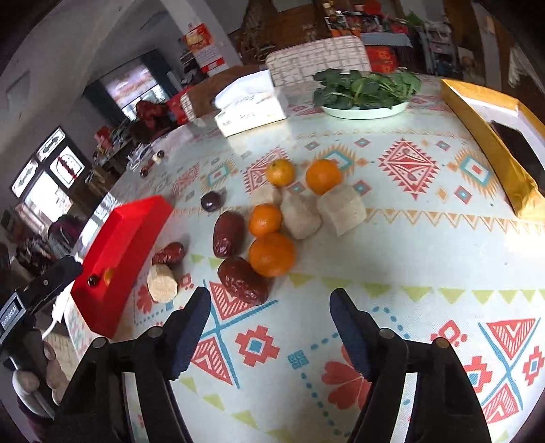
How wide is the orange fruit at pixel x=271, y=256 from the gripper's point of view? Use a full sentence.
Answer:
The orange fruit at pixel x=271, y=256 is roughly 1.5 in across.
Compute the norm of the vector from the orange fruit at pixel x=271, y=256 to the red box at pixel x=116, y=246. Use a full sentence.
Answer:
The orange fruit at pixel x=271, y=256 and the red box at pixel x=116, y=246 are 14.4 in apart.
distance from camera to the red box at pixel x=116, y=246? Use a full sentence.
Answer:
Relative to the camera, the red box at pixel x=116, y=246 sits at a depth of 13.5 in.
